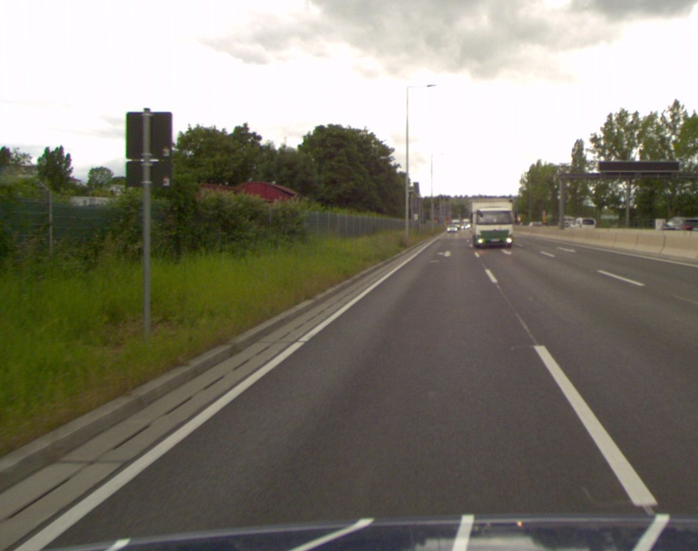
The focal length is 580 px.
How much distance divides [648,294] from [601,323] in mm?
3587

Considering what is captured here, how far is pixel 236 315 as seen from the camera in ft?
30.6

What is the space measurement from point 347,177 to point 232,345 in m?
60.2

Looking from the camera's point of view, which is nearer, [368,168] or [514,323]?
[514,323]

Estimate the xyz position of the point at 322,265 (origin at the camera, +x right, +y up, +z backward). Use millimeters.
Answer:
(-553, 310, -16744)

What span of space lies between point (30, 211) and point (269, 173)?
40828 millimetres

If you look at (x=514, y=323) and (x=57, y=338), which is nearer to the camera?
(x=57, y=338)

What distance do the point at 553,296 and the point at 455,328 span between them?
361 centimetres

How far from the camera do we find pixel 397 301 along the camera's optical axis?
1269 centimetres

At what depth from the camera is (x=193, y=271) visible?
14.0 meters

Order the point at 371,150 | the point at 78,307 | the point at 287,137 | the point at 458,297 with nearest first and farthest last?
the point at 78,307, the point at 458,297, the point at 287,137, the point at 371,150

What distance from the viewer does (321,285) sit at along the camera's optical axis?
541 inches

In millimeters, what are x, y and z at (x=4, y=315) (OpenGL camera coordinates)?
(-3773, -410, -7627)

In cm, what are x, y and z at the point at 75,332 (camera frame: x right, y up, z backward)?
(-324, -66, -814)

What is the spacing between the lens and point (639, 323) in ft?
27.0

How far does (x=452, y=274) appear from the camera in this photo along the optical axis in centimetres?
1829

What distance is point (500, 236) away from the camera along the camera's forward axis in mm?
34960

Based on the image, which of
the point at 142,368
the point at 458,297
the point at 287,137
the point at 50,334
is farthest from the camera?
the point at 287,137

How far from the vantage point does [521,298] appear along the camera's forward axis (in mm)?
11598

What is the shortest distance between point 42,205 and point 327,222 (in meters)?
21.5

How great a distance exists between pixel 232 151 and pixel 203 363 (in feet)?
170

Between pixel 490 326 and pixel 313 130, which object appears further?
pixel 313 130

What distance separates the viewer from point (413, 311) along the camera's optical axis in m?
11.1
